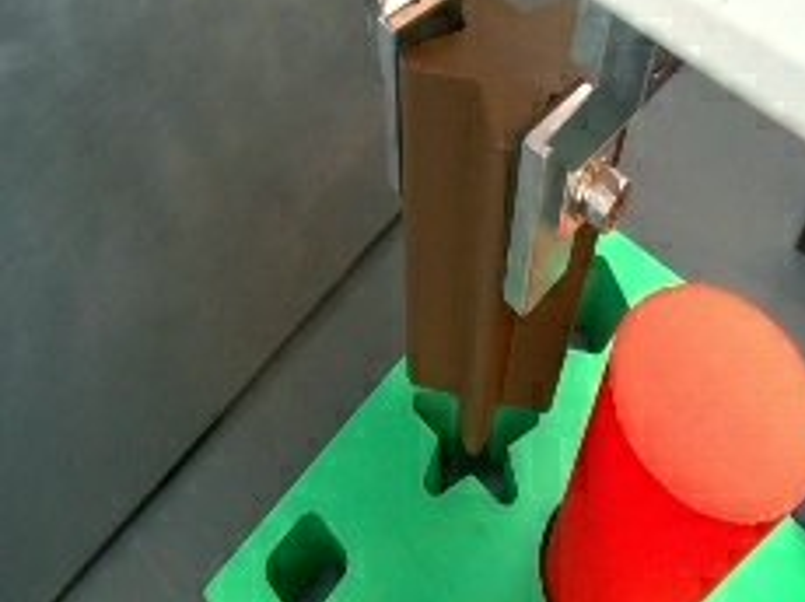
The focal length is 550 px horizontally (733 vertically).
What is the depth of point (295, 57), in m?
0.318
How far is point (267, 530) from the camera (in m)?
0.220
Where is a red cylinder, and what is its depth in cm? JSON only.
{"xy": [705, 432], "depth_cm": 12.5}
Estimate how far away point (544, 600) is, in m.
0.207
